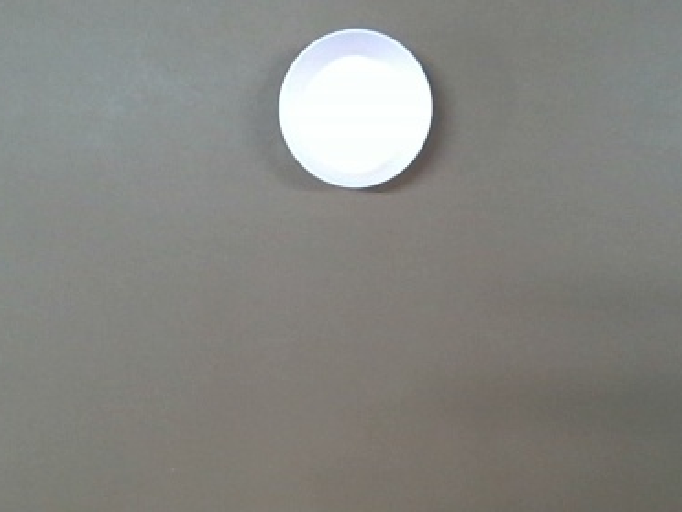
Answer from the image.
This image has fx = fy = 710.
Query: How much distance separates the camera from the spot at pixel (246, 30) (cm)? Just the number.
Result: 61.1
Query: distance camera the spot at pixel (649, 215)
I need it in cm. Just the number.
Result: 60.4
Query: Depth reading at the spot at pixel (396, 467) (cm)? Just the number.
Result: 64.4
